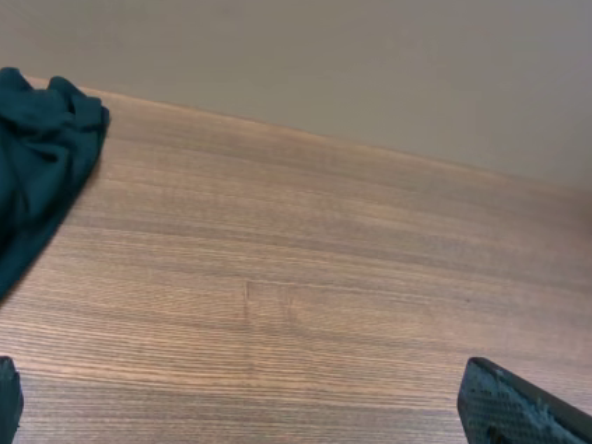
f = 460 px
Operator: If you stretched a string from pixel [452, 380] straight to pixel [363, 174], how long would it be?
Robot: Roughly 276 mm.
Operator: What distance is there between pixel [146, 150] and pixel [591, 28]?
Robot: Just about 539 mm.
Operator: farther from camera: pixel [146, 150] or pixel [452, 380]?
Robot: Pixel [146, 150] is the more distant one.
